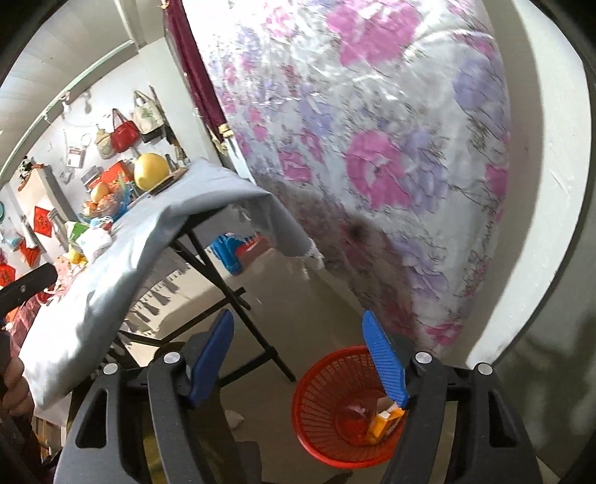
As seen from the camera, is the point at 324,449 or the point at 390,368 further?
the point at 324,449

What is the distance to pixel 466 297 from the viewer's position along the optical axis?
0.666ft

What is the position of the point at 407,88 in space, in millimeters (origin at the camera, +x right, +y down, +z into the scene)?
(86, -131, 132)

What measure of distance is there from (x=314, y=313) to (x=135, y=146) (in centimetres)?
252.9

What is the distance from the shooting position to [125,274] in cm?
16.3

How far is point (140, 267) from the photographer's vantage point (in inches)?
6.76

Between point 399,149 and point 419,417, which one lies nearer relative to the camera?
point 419,417

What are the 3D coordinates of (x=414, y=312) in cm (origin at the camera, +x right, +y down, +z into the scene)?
(16.3, 8.5, 29.1)

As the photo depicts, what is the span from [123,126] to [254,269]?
2209 millimetres

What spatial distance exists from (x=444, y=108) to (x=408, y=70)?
0.139ft

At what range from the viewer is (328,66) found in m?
0.189

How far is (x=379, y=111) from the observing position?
177mm

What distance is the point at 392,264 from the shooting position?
31.0 centimetres

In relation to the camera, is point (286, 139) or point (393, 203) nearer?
point (393, 203)

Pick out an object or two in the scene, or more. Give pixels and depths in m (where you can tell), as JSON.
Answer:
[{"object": "orange carton", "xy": [383, 424], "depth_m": 0.299}, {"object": "red mesh waste basket", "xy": [328, 402]}]

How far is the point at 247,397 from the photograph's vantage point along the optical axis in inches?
28.97

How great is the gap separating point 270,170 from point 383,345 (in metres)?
0.617

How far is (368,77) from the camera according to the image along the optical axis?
159 millimetres
